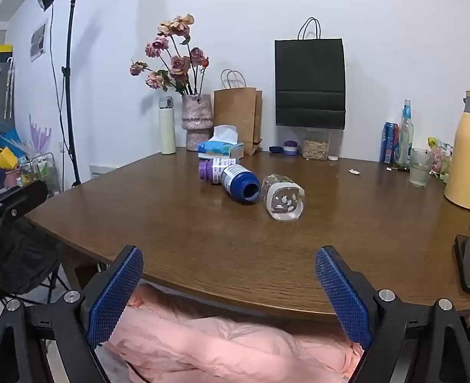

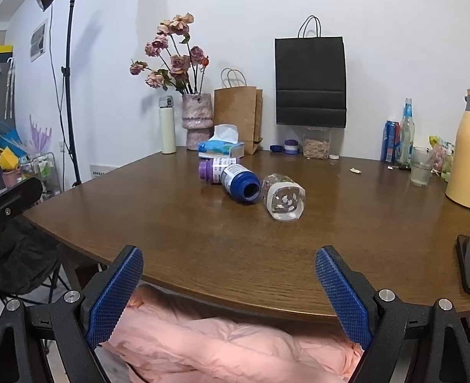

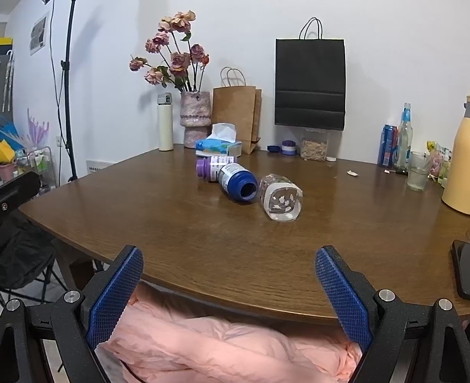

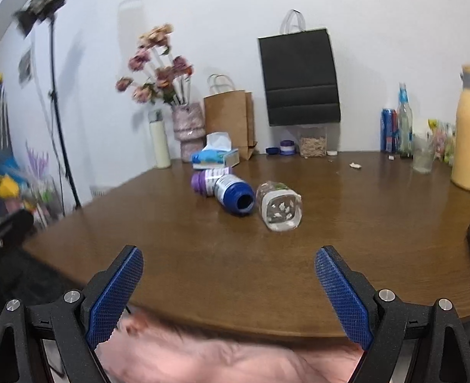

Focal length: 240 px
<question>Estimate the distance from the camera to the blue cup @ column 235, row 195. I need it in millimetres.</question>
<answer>438</answer>
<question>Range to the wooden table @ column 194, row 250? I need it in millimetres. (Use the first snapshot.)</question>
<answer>334</answer>
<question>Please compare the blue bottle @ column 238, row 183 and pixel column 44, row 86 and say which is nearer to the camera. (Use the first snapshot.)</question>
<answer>blue bottle @ column 238, row 183</answer>
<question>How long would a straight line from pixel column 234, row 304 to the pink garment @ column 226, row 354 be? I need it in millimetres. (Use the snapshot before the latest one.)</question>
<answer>61</answer>
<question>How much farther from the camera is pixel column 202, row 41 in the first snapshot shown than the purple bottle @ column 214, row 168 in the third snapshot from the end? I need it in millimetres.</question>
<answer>334</answer>
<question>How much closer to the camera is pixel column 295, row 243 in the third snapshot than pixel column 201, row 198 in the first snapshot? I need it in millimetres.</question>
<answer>166</answer>
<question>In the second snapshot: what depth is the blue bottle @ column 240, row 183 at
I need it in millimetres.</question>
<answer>462</answer>
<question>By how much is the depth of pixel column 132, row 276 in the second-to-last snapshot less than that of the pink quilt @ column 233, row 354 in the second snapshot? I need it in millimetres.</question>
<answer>123</answer>
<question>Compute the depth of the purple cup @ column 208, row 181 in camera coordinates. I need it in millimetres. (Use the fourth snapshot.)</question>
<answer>543</answer>
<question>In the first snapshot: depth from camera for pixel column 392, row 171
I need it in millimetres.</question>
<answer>707</answer>
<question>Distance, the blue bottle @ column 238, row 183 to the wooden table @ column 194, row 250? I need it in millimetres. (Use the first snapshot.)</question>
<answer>179</answer>
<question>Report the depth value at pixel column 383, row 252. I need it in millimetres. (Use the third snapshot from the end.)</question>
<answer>301</answer>
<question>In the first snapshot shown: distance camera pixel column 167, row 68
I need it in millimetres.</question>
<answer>976</answer>
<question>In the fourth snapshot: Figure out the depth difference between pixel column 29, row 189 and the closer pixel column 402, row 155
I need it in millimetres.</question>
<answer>738</answer>
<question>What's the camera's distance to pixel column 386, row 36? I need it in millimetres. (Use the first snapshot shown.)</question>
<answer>642</answer>
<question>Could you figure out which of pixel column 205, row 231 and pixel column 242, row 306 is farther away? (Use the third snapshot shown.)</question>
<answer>pixel column 205, row 231</answer>
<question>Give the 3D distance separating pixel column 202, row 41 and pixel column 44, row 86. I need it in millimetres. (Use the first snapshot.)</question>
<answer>1534</answer>
